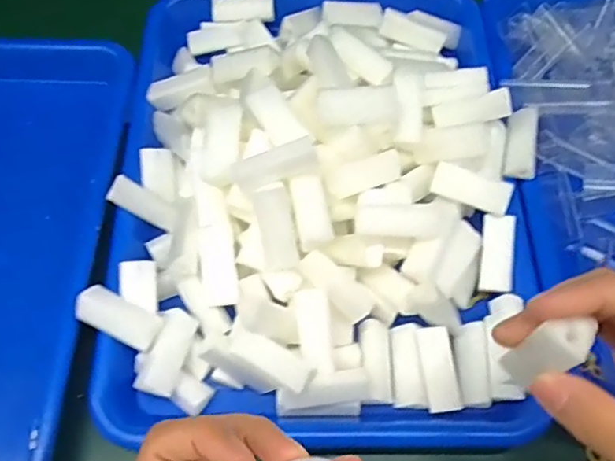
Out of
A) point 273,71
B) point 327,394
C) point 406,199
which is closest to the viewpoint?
point 327,394

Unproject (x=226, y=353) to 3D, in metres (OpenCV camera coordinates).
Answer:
(-0.043, 0.065, 0.320)

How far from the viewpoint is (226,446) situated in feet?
0.687

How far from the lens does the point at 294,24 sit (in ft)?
1.403

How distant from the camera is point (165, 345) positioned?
0.333m

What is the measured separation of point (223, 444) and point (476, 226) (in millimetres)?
215

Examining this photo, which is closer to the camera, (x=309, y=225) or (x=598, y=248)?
(x=309, y=225)

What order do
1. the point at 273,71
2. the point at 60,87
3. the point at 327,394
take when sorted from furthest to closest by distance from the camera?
1. the point at 60,87
2. the point at 273,71
3. the point at 327,394

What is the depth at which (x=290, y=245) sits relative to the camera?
33.0cm

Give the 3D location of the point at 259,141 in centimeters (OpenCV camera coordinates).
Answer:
(-2.7, -5.0, 33.7)

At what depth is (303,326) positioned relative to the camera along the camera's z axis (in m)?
0.326

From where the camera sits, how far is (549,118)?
40.7cm

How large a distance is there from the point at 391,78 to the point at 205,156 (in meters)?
0.122

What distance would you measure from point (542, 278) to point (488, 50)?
177mm

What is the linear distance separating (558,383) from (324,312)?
13.1 cm

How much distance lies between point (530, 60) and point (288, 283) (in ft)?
0.779

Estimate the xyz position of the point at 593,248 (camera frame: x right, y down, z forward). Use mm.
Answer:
(179, 11, 380)

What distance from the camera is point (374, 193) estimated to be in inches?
14.01

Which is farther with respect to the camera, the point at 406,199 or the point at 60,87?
the point at 60,87

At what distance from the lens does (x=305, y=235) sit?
32.3 centimetres

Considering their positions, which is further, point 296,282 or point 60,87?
point 60,87

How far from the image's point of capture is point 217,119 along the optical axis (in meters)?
0.346

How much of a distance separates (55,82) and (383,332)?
30.0cm
